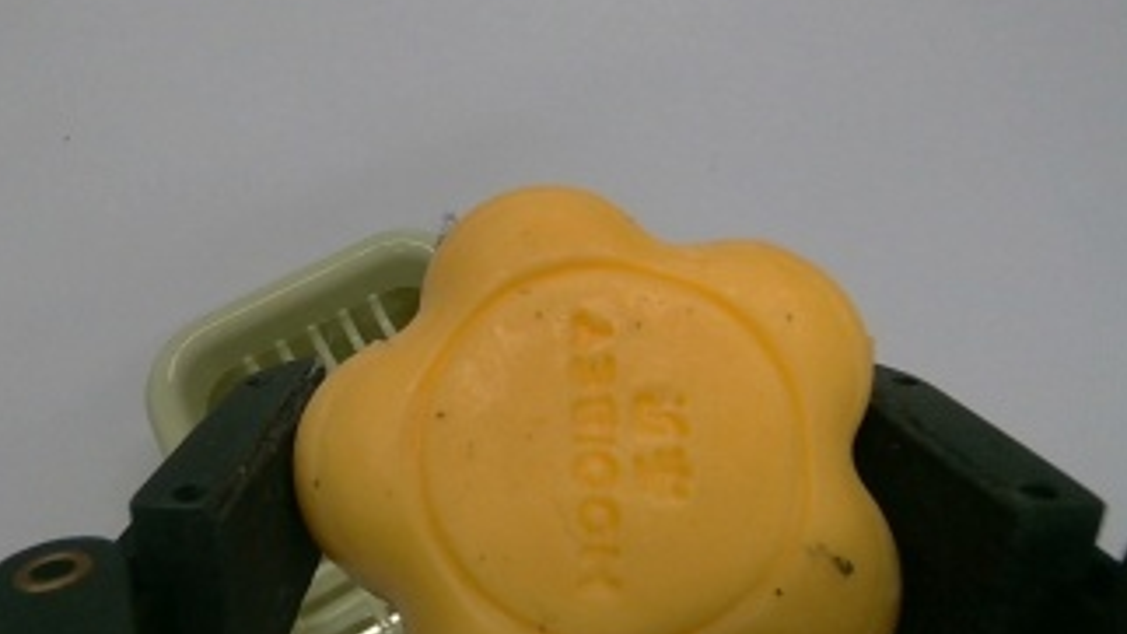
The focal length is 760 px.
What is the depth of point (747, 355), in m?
0.066
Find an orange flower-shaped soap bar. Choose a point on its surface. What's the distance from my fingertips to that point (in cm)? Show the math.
Where the fingertips would meet: at (555, 415), depth ≈ 11.4 cm
Orange flower-shaped soap bar: at (579, 485), depth ≈ 6.3 cm
Forward = object depth − fingertip depth = 6.3 − 11.4 = -5.1 cm
Right of the fingertips ≈ -0.2 cm
Down from the fingertips ≈ 0.3 cm
Straight-line distance = √(forward² + right² + down²) = √((-5.1)² + (-0.2)² + 0.3²) = 5.1 cm
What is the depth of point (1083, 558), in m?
0.064
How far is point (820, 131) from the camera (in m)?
0.252
